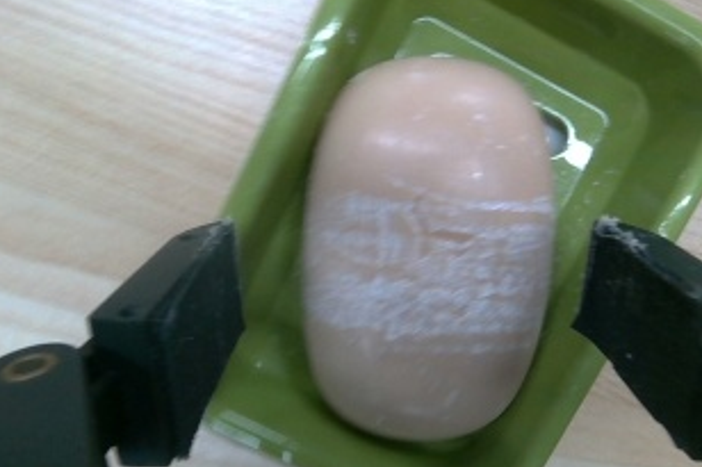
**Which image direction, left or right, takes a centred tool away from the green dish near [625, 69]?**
left

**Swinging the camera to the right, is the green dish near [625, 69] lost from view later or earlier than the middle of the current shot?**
later

